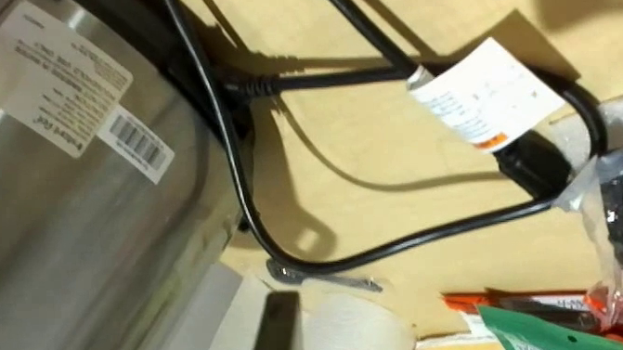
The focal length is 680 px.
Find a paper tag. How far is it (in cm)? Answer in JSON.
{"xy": [43, 73], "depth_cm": 32.0}
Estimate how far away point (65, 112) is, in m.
0.323
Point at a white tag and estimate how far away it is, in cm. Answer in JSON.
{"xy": [488, 97], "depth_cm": 28.4}
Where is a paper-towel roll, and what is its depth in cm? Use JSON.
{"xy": [360, 341], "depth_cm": 63.1}
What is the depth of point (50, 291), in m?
0.325
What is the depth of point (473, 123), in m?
0.300
